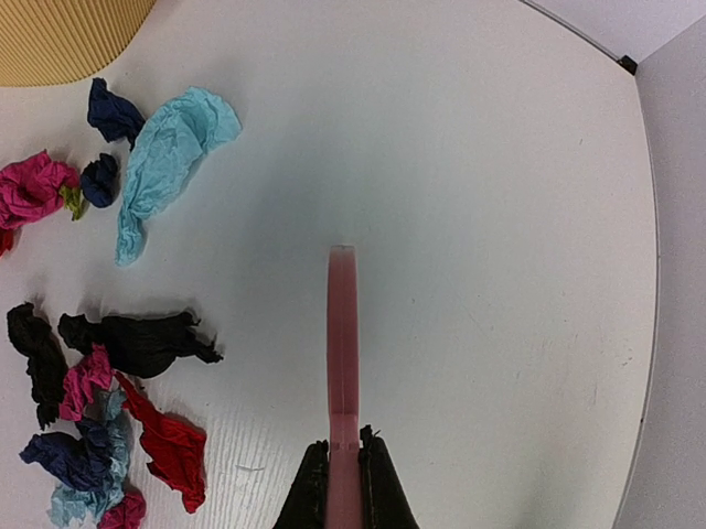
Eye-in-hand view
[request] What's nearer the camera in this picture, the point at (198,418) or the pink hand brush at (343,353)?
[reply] the pink hand brush at (343,353)
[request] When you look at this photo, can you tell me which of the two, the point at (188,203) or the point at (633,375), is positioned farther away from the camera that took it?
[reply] I think the point at (633,375).
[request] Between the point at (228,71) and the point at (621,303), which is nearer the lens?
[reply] The point at (228,71) is closer.
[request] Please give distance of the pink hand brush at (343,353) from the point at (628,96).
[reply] Around 0.54 metres.
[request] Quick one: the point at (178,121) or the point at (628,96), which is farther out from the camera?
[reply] The point at (628,96) is farther.
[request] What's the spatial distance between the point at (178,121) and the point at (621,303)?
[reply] Somewhere around 0.42 metres.
